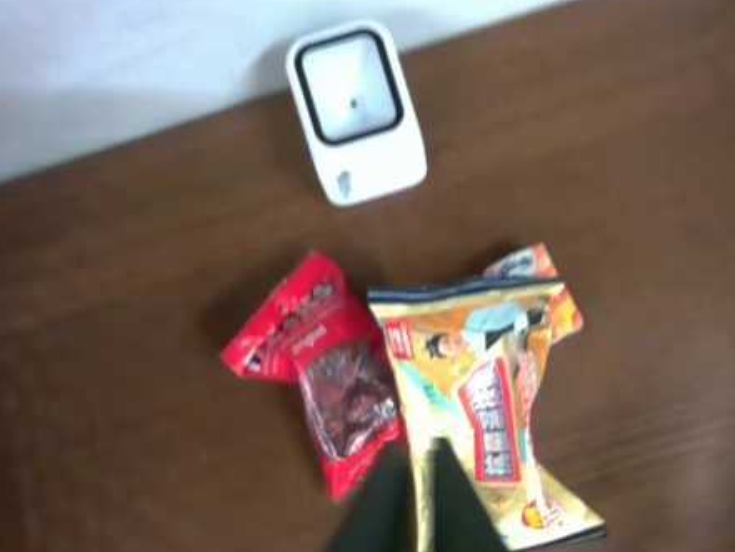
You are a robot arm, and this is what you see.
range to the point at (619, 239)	17.6 inches
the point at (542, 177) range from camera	18.7 inches
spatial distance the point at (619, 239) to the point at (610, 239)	0.3 inches
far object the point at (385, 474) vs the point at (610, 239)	the point at (610, 239)
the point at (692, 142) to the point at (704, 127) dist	0.8 inches
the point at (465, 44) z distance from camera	20.7 inches
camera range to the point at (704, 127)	18.3 inches
